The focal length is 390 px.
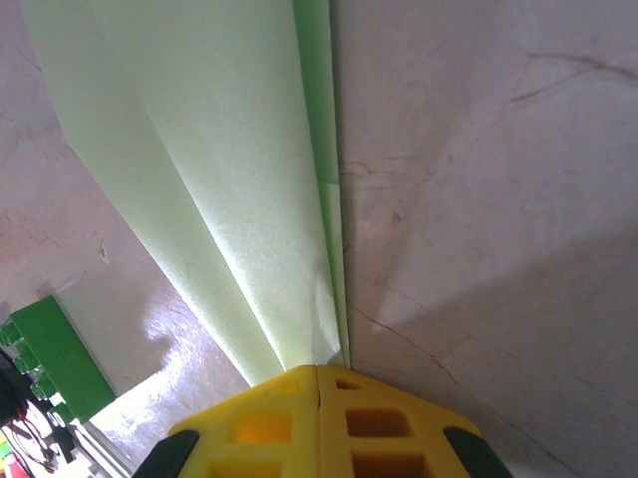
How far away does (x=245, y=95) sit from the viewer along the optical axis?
2.71 inches

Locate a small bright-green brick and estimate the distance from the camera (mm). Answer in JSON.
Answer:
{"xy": [60, 353], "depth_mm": 190}

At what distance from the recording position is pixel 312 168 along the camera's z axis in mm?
68

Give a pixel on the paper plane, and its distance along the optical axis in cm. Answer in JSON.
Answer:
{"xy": [220, 199], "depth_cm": 8.5}

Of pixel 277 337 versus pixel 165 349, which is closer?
pixel 277 337

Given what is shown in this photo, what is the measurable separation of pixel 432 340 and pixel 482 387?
0.038 ft

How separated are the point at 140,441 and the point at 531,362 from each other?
21.7 cm

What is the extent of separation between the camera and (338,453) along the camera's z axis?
0.186 feet

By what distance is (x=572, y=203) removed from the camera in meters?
0.049

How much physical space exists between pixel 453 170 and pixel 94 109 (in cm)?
9.5

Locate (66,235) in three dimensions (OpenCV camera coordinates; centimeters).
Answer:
(-9.6, -0.2, 15.1)

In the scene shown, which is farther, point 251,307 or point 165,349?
point 165,349

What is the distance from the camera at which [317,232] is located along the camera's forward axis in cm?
7.3

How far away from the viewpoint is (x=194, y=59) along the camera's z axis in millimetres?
74

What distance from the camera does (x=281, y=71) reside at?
6.3 centimetres

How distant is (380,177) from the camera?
6.3cm

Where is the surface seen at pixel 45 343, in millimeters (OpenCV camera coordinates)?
(-130, 50, 187)

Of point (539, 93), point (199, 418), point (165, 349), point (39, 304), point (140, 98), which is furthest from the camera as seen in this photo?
point (39, 304)

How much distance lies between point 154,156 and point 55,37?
41mm

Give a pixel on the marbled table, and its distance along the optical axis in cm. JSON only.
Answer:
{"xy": [478, 199], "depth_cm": 5.5}
